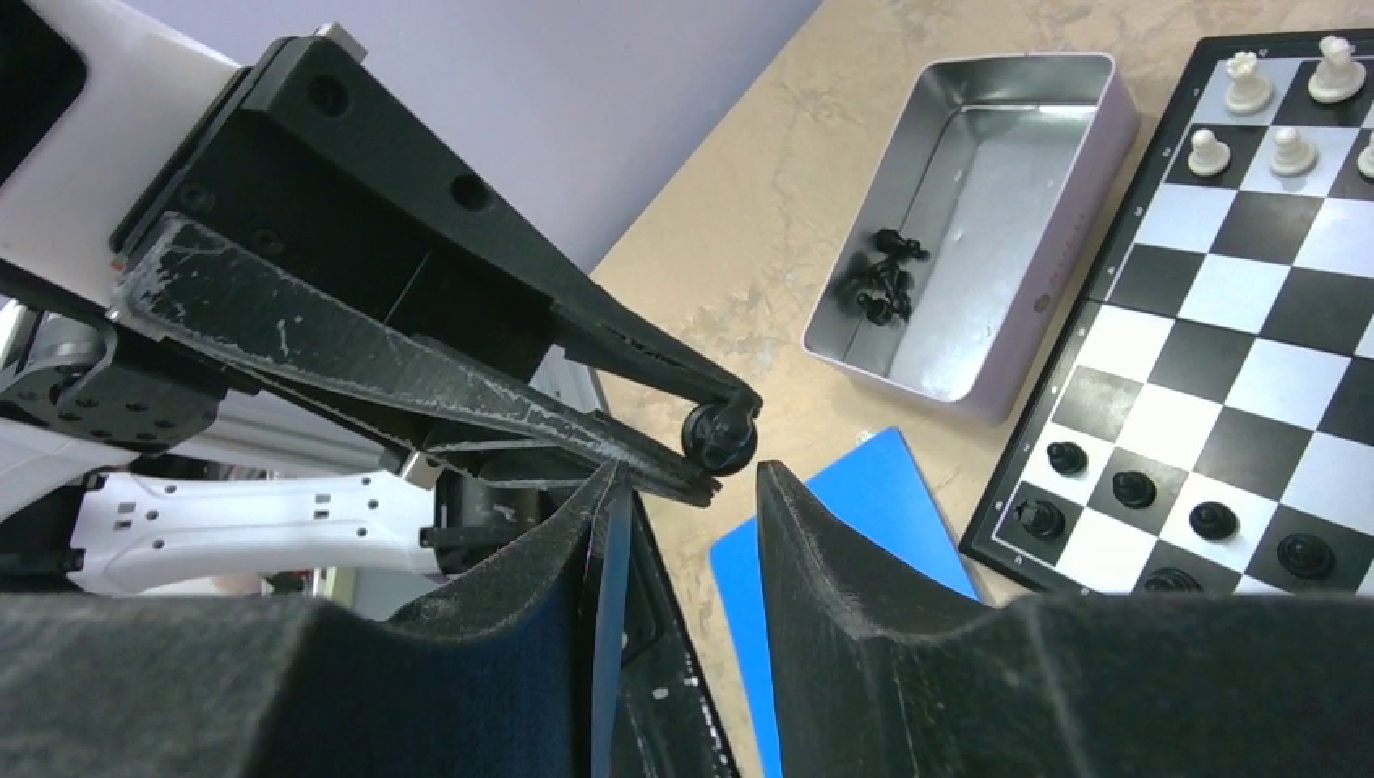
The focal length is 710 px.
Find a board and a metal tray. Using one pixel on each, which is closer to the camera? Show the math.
Board: pixel (1204, 384), depth ≈ 30.4 cm
Metal tray: pixel (1018, 125), depth ≈ 41.4 cm
Compare the depths: 30.4 < 41.4
Closer: board
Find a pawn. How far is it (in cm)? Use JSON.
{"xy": [1295, 153], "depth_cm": 29.6}
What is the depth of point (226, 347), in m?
0.136
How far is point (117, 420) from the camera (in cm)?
24.9
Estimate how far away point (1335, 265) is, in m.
0.284
